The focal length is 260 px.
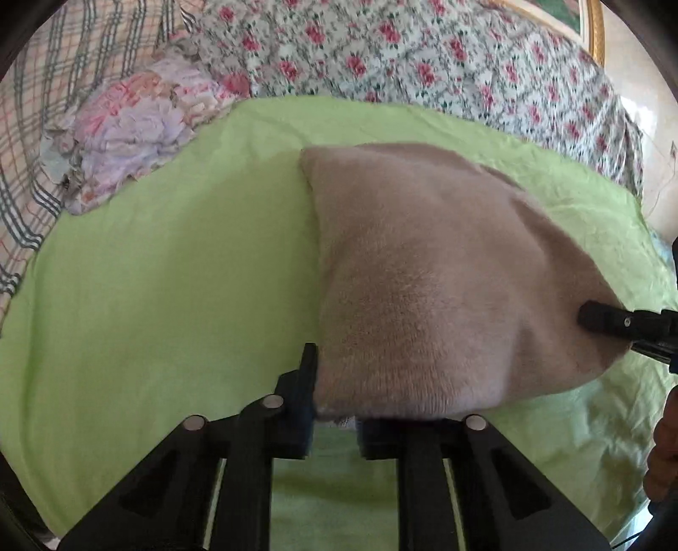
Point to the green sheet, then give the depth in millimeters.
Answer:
[169, 276], 182 millimeters

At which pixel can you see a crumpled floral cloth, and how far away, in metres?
[140,126], 0.300 metres

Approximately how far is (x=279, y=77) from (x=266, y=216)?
0.438 metres

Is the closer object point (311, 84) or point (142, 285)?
point (142, 285)

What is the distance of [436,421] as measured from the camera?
68 millimetres

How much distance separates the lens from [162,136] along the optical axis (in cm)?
34.5

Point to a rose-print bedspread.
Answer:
(423, 55)

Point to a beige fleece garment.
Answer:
(423,276)

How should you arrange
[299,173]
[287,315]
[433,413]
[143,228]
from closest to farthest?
[433,413]
[287,315]
[143,228]
[299,173]

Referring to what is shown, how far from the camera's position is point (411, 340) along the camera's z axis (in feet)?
0.261

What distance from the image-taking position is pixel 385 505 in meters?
0.088

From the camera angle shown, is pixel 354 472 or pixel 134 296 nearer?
pixel 354 472

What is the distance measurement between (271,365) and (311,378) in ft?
0.193

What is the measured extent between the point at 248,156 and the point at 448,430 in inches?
15.30

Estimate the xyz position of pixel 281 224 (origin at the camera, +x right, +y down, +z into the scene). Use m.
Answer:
(-0.048, -0.054, 0.229)

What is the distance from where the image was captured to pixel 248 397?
4.93 inches

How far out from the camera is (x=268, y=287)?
17.9cm

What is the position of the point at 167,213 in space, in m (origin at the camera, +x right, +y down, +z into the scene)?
(-0.186, -0.079, 0.240)

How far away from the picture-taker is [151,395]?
117mm

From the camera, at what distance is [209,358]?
0.139 m

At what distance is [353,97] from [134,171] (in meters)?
0.459
